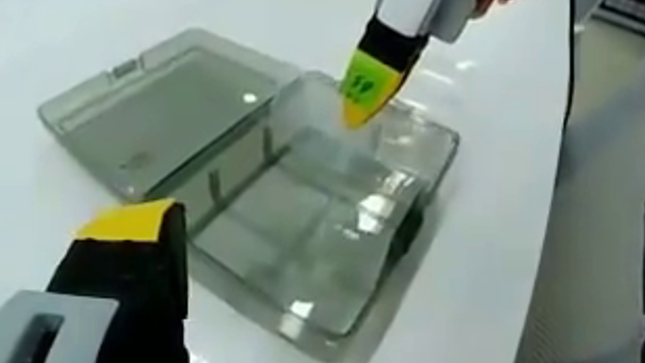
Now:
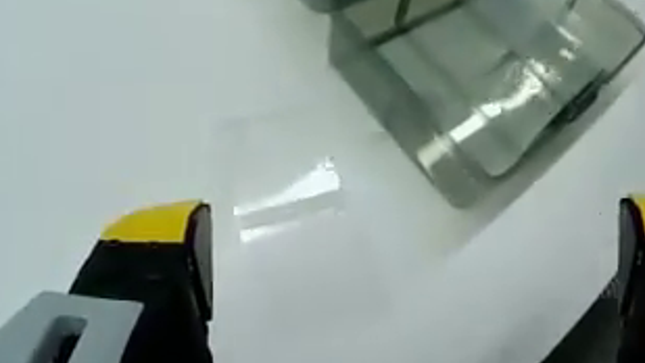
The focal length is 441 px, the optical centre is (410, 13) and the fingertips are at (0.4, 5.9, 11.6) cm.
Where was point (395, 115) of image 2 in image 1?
[238, 297]
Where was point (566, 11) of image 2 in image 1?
[375, 139]
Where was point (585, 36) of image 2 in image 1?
[400, 157]
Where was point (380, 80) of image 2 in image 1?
[210, 270]
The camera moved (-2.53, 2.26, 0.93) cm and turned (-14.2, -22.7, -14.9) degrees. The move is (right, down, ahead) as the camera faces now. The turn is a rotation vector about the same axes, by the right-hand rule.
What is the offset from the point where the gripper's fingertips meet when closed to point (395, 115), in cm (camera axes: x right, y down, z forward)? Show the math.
In image 1: (238, 297)
Lens distortion: too large to triangulate
Depth by eye ≈ 19.9 cm
Right of the camera = (x - centre x) * depth / focal length = (395 - 410) * 19.9 / 441 = -0.7 cm
Down from the camera = (y - centre y) * depth / focal length = (115 - 13) * 19.9 / 441 = 4.6 cm
From the fingertips = (right, down, depth) - fingertips = (-0.7, 4.6, 19.9) - (0.4, 5.9, 11.6) = (-1.1, -1.3, 8.3) cm
Between the fingers? no
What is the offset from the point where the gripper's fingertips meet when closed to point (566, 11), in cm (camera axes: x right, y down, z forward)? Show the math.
In image 1: (375, 139)
Lens distortion: too large to triangulate
Depth by eye ≈ 29.3 cm
Right of the camera ≈ 10.8 cm
Down from the camera ≈ -0.1 cm
From the fingertips = (right, down, depth) - fingertips = (10.8, -0.1, 29.3) - (0.4, 5.9, 11.6) = (10.4, -6.0, 17.7) cm
Between the fingers? no
